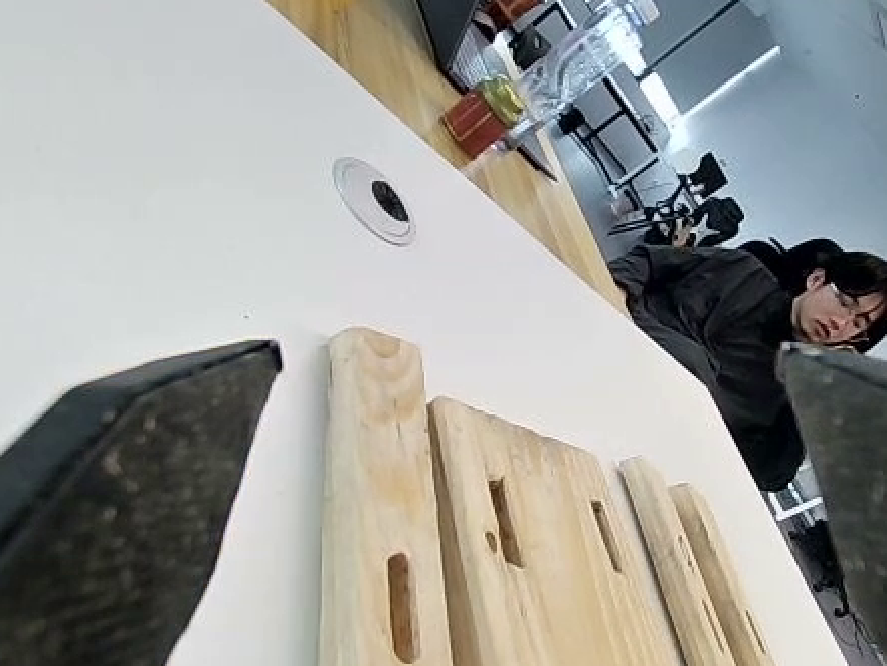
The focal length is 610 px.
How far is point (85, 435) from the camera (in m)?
0.058
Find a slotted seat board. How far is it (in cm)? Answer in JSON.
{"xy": [538, 574], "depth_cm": 24.1}
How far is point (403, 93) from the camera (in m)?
0.534
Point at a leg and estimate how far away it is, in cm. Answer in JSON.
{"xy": [383, 558], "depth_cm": 18.2}
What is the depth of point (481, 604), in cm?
20.8
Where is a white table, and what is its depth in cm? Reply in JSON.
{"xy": [57, 73], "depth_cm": 21.2}
